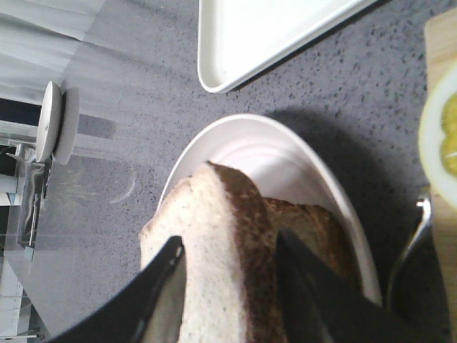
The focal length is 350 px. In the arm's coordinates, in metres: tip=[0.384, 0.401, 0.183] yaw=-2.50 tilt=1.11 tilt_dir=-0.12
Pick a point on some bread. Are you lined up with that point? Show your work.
Bread: pixel (227, 225)
Where the gripper would land, going straight down: (266, 260)
Offset right in the picture ≈ -0.016 m
Offset up in the picture ≈ 0.014 m
Picture right, in the arm's axes = (cos(yaw), sin(yaw)) = (cos(-2.50), sin(-2.50)) = (-0.801, -0.598)
Picture up, in the arm's axes = (-sin(yaw), cos(yaw)) = (0.598, -0.801)
Move = offset right * picture right + offset up * picture up = -0.016 * (-0.801, -0.598) + 0.014 * (0.598, -0.801) = (0.021, -0.002) m
New position = tip + move = (0.384, 0.401) + (0.021, -0.002) = (0.405, 0.399) m
Distance to move = sqrt(0.021^2 + (-0.002)^2) = 0.021 m
Lined up (within 0.02 m)? 0.021 >= 0.02, so no
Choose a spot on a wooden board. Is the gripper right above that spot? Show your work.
Wooden board: pixel (441, 26)
Where the gripper would land, going straight down: (266, 260)
Offset right in the picture ≈ 0.055 m
Offset up in the picture ≈ 0.077 m
Picture right, in the arm's axes = (cos(yaw), sin(yaw)) = (cos(-2.50), sin(-2.50)) = (-0.801, -0.598)
Picture up, in the arm's axes = (-sin(yaw), cos(yaw)) = (0.598, -0.801)
Move = offset right * picture right + offset up * picture up = 0.055 * (-0.801, -0.598) + 0.077 * (0.598, -0.801) = (0.002, -0.095) m
New position = tip + move = (0.384, 0.401) + (0.002, -0.095) = (0.386, 0.306) m
Distance to move = sqrt(0.002^2 + (-0.095)^2) = 0.095 m
Lined up (within 0.02 m)? 0.095 >= 0.02, so no
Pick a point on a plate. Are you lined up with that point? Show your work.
Plate: pixel (254, 144)
Where the gripper would land, going straight down: (266, 260)
Offset right in the picture ≈ -0.049 m
Offset up in the picture ≈ 0.067 m
Picture right, in the arm's axes = (cos(yaw), sin(yaw)) = (cos(-2.50), sin(-2.50)) = (-0.801, -0.598)
Picture up, in the arm's axes = (-sin(yaw), cos(yaw)) = (0.598, -0.801)
Move = offset right * picture right + offset up * picture up = -0.049 * (-0.801, -0.598) + 0.067 * (0.598, -0.801) = (0.079, -0.024) m
New position = tip + move = (0.384, 0.401) + (0.079, -0.024) = (0.463, 0.377) m
Distance to move = sqrt(0.079^2 + (-0.024)^2) = 0.083 m
Lined up (within 0.02 m)? 0.083 >= 0.02, so no
